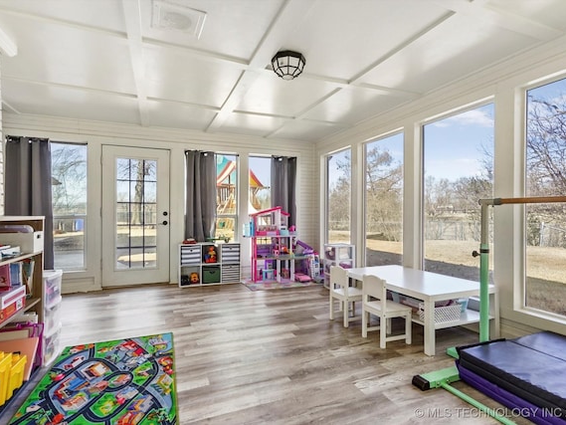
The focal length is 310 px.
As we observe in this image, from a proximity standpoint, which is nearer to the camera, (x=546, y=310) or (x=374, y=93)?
(x=546, y=310)

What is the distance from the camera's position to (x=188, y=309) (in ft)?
12.0

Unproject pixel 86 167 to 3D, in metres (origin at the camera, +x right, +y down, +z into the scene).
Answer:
(-2.98, -0.68, 4.58)

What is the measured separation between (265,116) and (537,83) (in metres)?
2.97

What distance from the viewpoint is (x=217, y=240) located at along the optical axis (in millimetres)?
5161

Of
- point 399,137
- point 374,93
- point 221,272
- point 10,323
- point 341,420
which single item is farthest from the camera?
point 221,272

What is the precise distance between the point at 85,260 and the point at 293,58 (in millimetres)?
4157

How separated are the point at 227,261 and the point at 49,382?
3075mm

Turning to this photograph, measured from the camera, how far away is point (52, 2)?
6.36 ft

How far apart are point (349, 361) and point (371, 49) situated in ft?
8.29

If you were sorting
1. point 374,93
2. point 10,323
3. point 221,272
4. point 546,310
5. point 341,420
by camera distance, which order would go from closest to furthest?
point 341,420 < point 10,323 < point 546,310 < point 374,93 < point 221,272

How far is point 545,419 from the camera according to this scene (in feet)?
5.55

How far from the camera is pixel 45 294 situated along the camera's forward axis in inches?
94.4

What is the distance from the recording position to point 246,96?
11.7 feet

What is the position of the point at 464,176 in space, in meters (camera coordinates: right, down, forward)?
(1.94, -0.38, 3.34)

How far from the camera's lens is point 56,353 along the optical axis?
2.45 metres

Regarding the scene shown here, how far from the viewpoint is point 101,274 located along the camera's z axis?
4628 millimetres

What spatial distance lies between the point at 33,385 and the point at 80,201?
3.15m

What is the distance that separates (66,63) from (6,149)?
2335 mm

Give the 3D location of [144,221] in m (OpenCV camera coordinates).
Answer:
(-2.21, 0.14, 4.87)

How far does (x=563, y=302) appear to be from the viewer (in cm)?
254

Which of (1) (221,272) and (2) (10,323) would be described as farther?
(1) (221,272)

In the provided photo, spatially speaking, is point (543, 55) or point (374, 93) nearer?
point (543, 55)
